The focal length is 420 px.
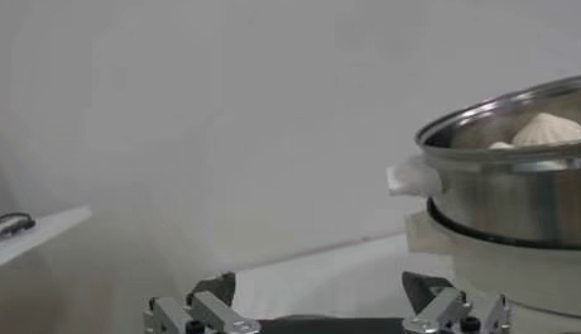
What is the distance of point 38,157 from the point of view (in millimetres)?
780

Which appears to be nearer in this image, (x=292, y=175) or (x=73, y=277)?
(x=292, y=175)

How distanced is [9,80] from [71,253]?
34.0 centimetres

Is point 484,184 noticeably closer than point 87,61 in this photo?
Yes

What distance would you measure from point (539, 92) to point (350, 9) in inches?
12.86

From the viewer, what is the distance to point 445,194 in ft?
1.134

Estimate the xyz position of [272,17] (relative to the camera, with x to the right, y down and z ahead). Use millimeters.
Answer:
(-30, -245, 691)

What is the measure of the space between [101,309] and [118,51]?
0.509 meters

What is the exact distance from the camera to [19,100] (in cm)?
76.1

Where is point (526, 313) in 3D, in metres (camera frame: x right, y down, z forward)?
(0.178, 0.110, 0.304)

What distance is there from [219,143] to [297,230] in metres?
0.212

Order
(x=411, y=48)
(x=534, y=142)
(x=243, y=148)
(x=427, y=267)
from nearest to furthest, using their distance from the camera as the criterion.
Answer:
(x=534, y=142) → (x=427, y=267) → (x=411, y=48) → (x=243, y=148)

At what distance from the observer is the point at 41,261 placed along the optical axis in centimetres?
82.8

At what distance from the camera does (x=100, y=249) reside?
811 millimetres

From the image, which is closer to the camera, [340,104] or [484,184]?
[484,184]

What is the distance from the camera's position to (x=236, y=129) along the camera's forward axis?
736 mm

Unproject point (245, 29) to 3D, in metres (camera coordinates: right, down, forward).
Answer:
(-0.074, -0.227, 0.700)

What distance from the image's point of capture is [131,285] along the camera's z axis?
32.31 inches

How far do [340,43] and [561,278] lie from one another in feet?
1.675

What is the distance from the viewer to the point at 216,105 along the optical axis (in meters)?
0.730

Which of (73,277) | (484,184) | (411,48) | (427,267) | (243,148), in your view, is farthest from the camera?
(73,277)

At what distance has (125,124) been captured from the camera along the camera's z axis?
752 millimetres

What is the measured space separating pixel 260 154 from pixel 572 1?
0.557 metres
